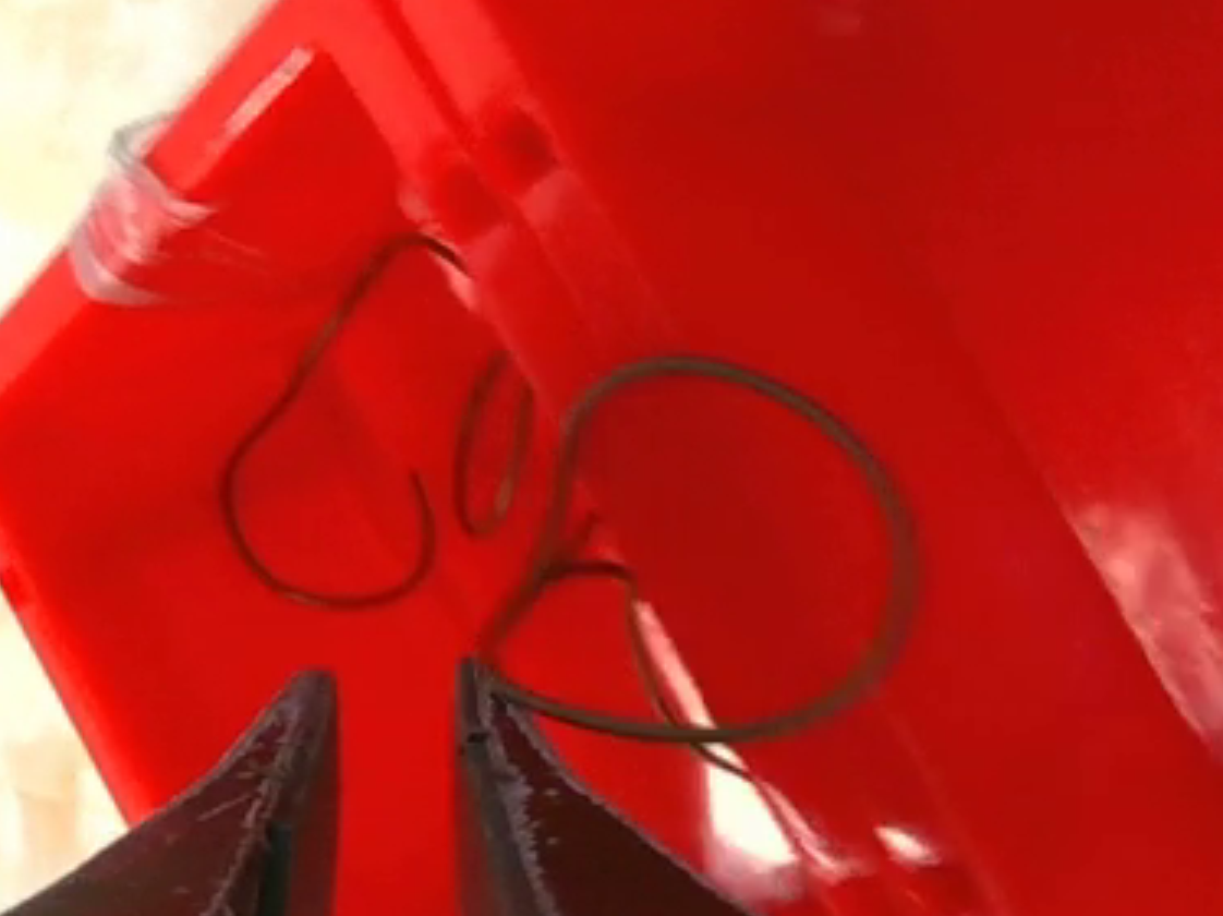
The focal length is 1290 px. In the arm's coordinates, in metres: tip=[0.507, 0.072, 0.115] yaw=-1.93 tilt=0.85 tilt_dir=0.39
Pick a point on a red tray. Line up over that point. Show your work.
Red tray: pixel (992, 83)
Spot straight below the gripper: (728, 517)
Error right in the picture ≈ 0.036 m
Error up in the picture ≈ 0.070 m
Picture right, in the arm's axes = (cos(yaw), sin(yaw)) = (cos(-1.93), sin(-1.93)) = (-0.352, -0.936)
Picture up, in the arm's axes = (-sin(yaw), cos(yaw)) = (0.936, -0.352)
Move = error right × picture right + error up × picture up = 0.036 × (-0.352, -0.936) + 0.070 × (0.936, -0.352) = (0.053, -0.058) m
Goal = tip + move = (0.507, 0.072) + (0.053, -0.058) = (0.560, 0.014) m
Distance to move = √(0.053² + (-0.058)²) = 0.079 m
Lined up to begin with (within 0.02 m)? 0.079 ≥ 0.02, so no
